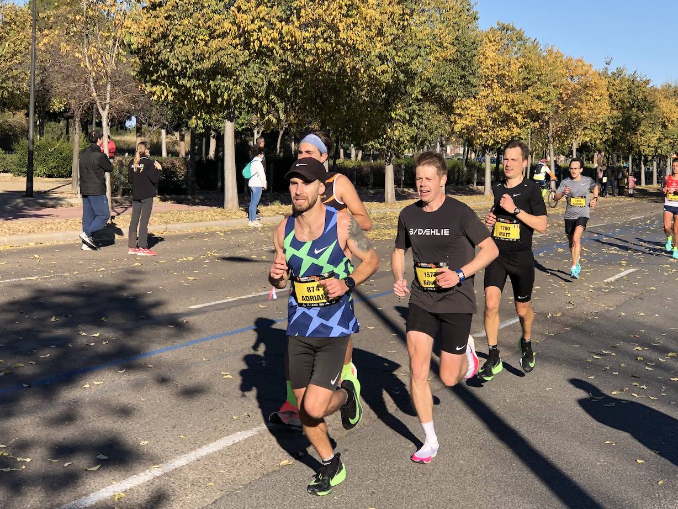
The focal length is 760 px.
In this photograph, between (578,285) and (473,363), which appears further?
(578,285)

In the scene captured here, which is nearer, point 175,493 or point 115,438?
point 175,493

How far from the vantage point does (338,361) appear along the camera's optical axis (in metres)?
4.25

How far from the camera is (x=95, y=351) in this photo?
7.00m

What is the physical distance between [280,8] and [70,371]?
16.9 m

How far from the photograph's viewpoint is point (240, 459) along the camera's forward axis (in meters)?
4.64

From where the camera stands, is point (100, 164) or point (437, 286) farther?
point (100, 164)

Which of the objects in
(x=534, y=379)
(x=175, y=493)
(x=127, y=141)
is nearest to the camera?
(x=175, y=493)

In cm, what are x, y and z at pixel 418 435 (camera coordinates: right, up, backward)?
(55, -124, -520)

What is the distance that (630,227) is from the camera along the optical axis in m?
24.2

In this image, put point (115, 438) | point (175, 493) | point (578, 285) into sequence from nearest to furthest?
point (175, 493) < point (115, 438) < point (578, 285)

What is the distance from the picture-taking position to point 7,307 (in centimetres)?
867

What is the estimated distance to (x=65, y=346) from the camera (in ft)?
23.4

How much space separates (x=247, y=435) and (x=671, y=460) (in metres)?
2.77

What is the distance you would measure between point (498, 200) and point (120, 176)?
70.2ft

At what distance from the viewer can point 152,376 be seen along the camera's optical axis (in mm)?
6297

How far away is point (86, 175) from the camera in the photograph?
13.3 m

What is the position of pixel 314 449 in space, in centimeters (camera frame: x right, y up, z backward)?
(-15, -123, -480)

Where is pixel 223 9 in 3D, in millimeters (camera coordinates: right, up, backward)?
(-3217, 6849, -21033)

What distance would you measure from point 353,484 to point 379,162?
41.2 metres

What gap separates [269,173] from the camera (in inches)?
1310

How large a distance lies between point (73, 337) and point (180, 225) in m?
11.1

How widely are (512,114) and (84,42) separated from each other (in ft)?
76.0
